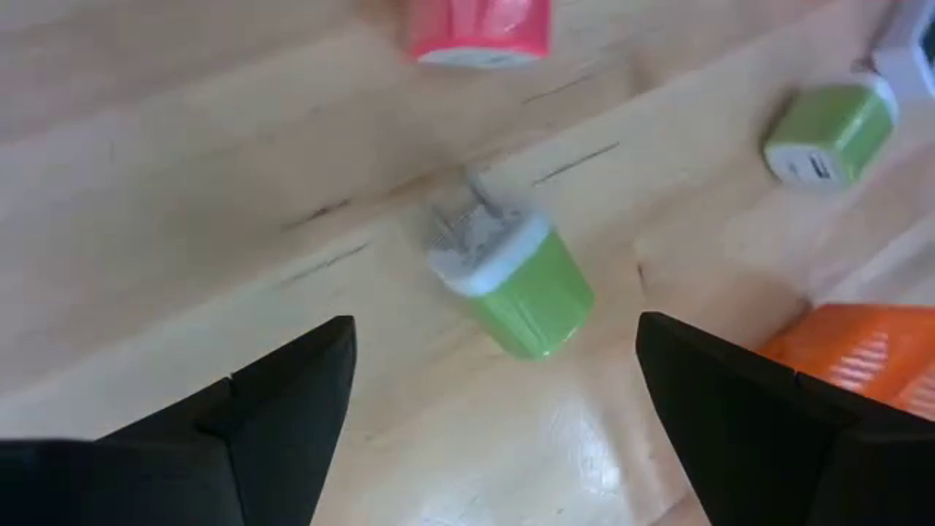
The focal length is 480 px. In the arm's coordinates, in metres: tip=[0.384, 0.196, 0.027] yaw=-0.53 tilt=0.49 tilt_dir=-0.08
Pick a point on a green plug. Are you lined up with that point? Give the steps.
Green plug: at (514, 292)
Going straight down, the gripper lands at: (473, 318)
Offset right in the image ≈ 0.008 m
Offset up in the image ≈ 0.007 m
Image right, in the arm's axes = (cos(yaw), sin(yaw)) = (cos(-0.53), sin(-0.53)) = (0.863, -0.506)
Image up, in the arm's axes = (-sin(yaw), cos(yaw)) = (0.506, 0.863)
Move = offset right · image right + offset up · image up = 0.008 · (0.863, -0.506) + 0.007 · (0.506, 0.863) = (0.010, 0.002) m
New position = tip + move = (0.384, 0.196) + (0.010, 0.002) = (0.394, 0.198) m
Length of the move = √(0.010² + 0.002²) = 0.010 m
Lined up (within 0.02 m)? 0.010 < 0.02, so yes
